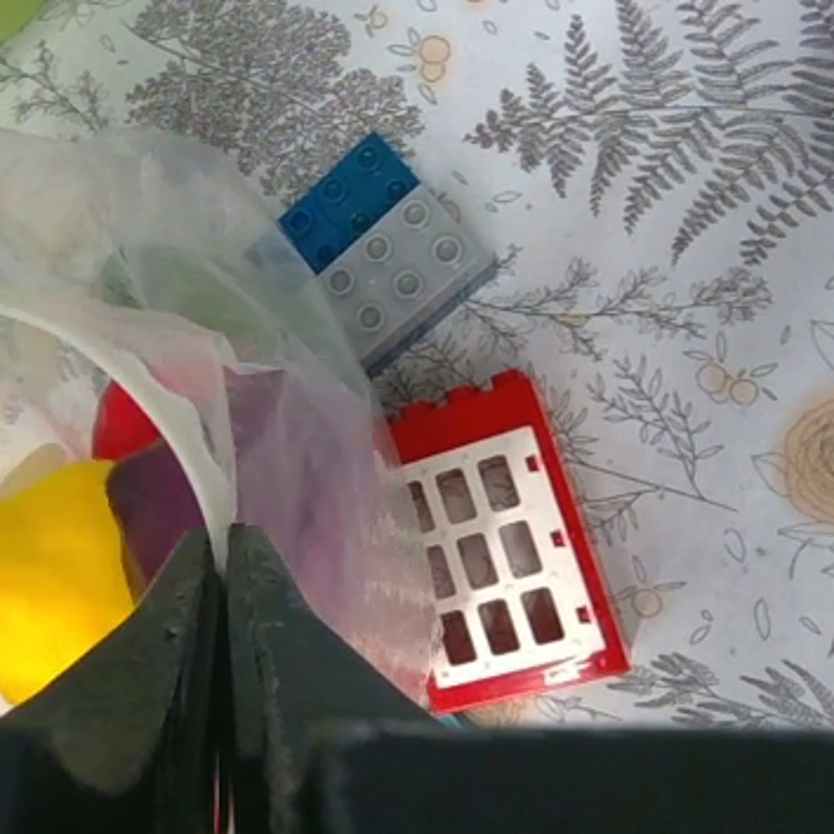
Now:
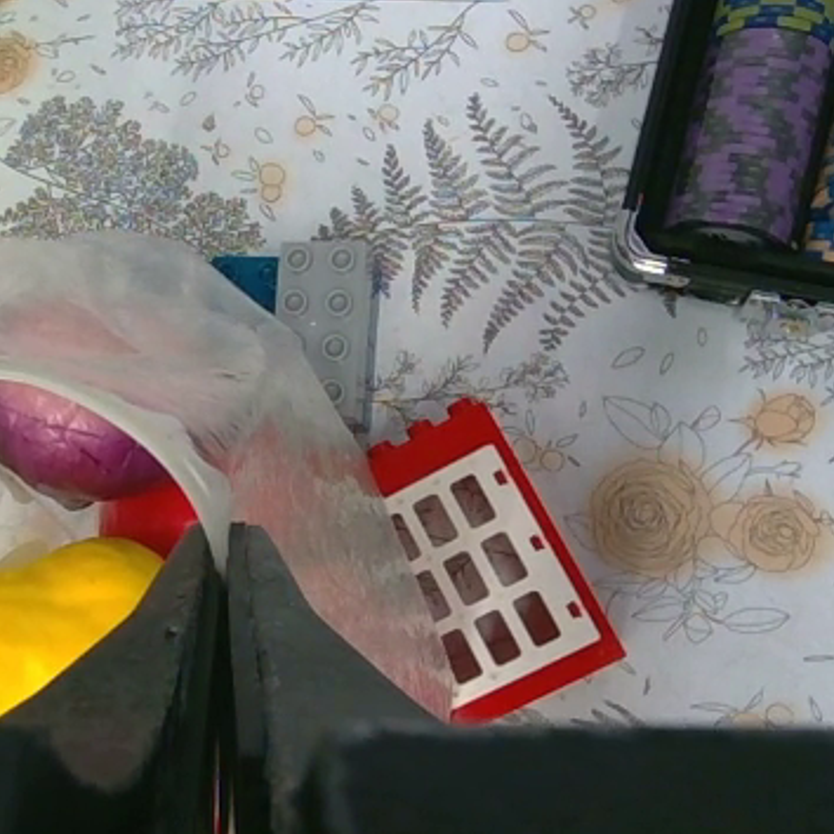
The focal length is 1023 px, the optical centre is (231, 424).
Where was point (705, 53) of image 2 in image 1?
out of view
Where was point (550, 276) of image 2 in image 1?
[759, 177]
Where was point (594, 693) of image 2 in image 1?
[771, 651]
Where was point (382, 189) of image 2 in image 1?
[564, 68]
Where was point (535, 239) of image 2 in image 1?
[746, 131]
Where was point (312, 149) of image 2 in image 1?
[482, 19]
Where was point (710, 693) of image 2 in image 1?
out of view
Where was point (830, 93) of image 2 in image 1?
out of view
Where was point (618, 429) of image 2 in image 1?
[827, 360]
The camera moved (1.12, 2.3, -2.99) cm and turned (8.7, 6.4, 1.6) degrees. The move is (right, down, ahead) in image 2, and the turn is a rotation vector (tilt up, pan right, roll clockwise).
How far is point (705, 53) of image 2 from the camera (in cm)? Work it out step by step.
In image 1: out of view, so can't triangulate
Depth by eye ≈ 34.5 cm
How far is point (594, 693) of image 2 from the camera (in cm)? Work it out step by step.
In image 1: (771, 651)
Lens distortion: small
Corrected for the turn = (771, 651) rotated by (-8.7, -6.4, -1.6) degrees = (660, 791)
Shift in y = 791 - 693 = 98 px
Pixels from centre = 791 - 424 = 367 px
Depth = (focal length * move down - pixels from centre * move ahead) / shift = (1023 * 2.3 - 367 * (-2.99)) / 98 = (2352.9 - (-1097.33)) / 98 = 3450.23 / 98 = 35.2 cm
